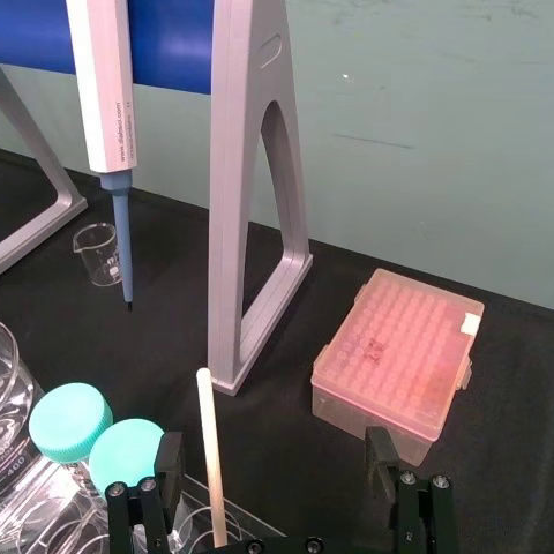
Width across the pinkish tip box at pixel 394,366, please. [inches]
Just about 3.2 inches.
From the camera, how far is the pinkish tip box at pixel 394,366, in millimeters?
That's 296 millimeters.
